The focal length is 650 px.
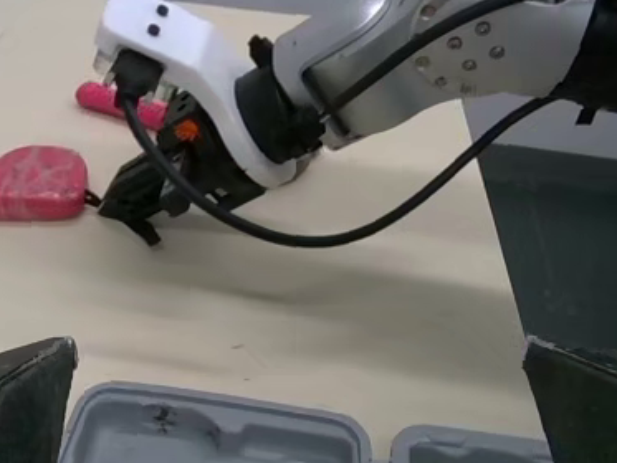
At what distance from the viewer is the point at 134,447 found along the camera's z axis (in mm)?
256

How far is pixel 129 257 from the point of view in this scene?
35.7 cm

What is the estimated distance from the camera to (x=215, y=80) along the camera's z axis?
0.970 ft

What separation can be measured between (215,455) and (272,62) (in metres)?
0.178

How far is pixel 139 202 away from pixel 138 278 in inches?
1.74

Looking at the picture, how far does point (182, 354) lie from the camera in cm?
30.5

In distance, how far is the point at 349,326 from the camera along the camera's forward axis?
33.1 centimetres

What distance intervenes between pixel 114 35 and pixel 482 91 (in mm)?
156

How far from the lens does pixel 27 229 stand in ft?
1.208

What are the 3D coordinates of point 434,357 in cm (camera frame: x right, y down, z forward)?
(6.1, 6.3, 32.1)

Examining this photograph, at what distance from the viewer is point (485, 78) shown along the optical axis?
28.1 centimetres

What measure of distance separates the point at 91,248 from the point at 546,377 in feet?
1.008

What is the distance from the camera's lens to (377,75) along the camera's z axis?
281 mm

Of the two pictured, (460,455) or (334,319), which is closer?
(460,455)

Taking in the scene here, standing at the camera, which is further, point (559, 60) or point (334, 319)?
point (334, 319)

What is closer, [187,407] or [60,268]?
[187,407]

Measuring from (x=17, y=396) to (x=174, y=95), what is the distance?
27.8 centimetres

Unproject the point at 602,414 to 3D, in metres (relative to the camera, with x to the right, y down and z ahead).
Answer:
(0.036, 0.023, 0.082)

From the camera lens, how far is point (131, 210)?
1.191 ft

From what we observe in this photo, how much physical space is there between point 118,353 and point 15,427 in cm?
24.2

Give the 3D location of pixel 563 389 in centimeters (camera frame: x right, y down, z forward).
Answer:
(3.5, 2.2, 9.1)
